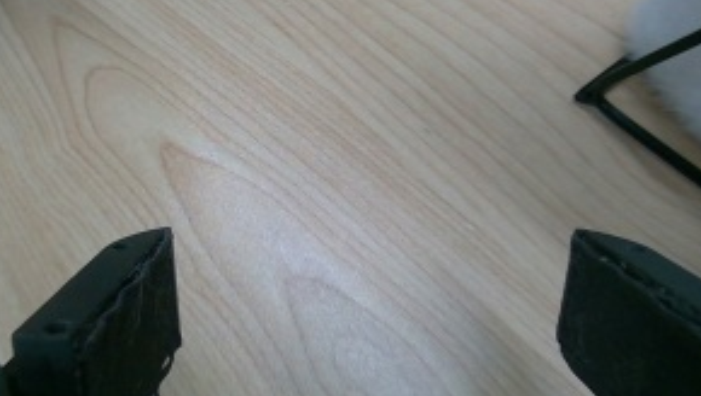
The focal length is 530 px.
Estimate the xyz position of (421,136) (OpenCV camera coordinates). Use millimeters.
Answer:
(21, -18, 156)

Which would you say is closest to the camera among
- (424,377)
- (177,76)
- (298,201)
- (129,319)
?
(129,319)

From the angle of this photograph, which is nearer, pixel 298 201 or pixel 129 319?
pixel 129 319

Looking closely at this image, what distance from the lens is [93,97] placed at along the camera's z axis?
0.163 metres

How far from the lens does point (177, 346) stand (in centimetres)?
9.6

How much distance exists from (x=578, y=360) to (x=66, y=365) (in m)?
0.080

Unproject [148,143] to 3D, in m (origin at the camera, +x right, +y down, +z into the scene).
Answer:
(-0.060, -0.016, 0.154)

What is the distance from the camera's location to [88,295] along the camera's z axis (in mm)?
69

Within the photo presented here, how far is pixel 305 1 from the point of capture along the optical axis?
0.185 m

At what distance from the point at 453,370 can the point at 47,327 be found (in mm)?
89

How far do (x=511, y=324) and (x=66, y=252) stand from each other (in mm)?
116

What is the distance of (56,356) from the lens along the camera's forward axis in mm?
59

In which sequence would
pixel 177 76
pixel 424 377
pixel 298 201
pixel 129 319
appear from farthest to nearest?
pixel 177 76 → pixel 298 201 → pixel 424 377 → pixel 129 319

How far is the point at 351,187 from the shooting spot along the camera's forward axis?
0.147 m

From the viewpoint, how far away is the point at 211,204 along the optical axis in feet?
0.471

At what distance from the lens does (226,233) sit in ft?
0.457

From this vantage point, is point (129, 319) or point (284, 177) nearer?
point (129, 319)

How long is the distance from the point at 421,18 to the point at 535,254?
9.0 centimetres

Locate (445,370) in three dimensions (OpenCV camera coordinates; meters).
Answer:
(0.022, 0.040, 0.122)

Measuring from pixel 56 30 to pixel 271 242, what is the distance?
0.375ft

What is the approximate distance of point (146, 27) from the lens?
17.9cm

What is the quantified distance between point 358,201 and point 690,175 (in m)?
0.090

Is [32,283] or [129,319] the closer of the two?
[129,319]
